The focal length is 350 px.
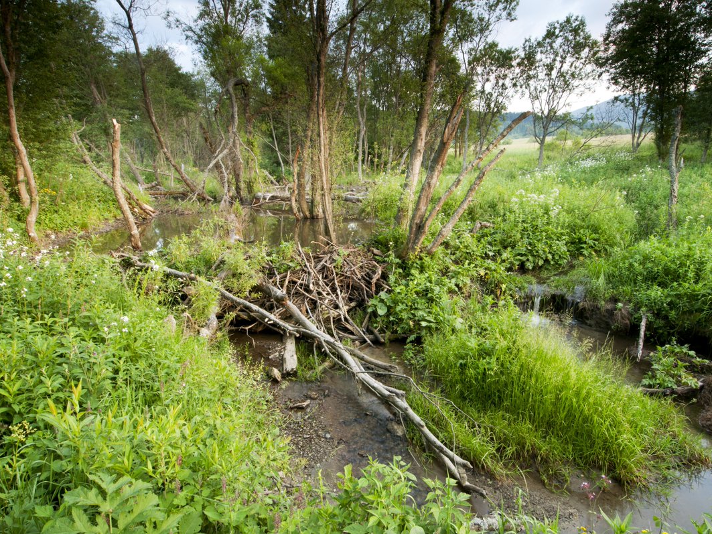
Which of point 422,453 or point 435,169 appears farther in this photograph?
point 435,169

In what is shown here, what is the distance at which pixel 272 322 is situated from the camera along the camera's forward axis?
634 cm

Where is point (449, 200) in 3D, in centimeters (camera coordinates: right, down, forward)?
(358, -253, 1317)

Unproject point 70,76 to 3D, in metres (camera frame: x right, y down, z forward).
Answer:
(-8.98, -6.00, 11.17)

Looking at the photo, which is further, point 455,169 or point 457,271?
point 455,169

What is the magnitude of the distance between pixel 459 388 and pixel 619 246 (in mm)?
6622

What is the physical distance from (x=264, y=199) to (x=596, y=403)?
19187 mm

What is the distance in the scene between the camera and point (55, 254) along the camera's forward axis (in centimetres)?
439

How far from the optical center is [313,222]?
16.2m

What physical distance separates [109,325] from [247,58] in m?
16.9

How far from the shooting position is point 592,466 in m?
3.63

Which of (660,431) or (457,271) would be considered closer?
(660,431)

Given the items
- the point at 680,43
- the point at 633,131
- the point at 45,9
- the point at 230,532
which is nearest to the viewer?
the point at 230,532

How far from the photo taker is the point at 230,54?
53.2 ft

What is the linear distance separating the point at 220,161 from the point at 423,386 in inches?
522

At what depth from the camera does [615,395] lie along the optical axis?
4.05 m

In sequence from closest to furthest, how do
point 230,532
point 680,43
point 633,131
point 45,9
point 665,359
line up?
1. point 230,532
2. point 665,359
3. point 45,9
4. point 680,43
5. point 633,131

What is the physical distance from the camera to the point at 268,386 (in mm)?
4822

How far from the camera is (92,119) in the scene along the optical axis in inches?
754

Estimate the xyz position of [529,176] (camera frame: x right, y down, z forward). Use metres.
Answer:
(7.24, -3.78, 14.35)

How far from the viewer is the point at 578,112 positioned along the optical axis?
101 ft

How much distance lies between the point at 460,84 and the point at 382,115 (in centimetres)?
2412

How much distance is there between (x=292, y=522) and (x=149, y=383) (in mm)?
2161
